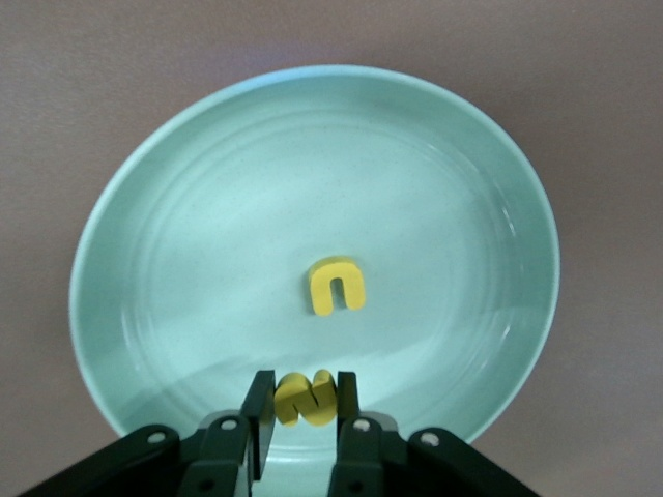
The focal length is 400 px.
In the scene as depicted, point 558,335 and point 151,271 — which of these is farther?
point 558,335

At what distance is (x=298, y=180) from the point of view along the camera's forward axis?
0.16 metres

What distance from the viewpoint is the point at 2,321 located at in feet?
0.55

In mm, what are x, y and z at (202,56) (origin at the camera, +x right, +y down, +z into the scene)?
(-48, -71, 145)

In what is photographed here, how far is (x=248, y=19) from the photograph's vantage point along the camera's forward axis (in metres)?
0.14

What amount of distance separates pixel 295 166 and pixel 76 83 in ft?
0.27

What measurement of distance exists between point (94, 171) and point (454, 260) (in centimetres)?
15.3

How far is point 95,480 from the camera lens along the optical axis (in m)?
0.09

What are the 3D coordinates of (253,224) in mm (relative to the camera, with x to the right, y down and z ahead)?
(-33, -11, 164)

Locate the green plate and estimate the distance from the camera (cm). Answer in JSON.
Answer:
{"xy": [207, 207], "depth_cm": 15.8}

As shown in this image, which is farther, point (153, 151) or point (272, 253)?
point (272, 253)

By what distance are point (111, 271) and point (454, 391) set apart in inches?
6.58

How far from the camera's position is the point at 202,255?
165 mm

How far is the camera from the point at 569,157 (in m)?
0.18

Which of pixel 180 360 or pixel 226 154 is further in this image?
pixel 180 360

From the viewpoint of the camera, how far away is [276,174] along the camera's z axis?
15.8 cm

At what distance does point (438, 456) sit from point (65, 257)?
0.513 ft

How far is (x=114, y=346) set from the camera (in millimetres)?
159

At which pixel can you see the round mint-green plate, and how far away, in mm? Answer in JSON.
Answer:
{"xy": [497, 185], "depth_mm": 163}
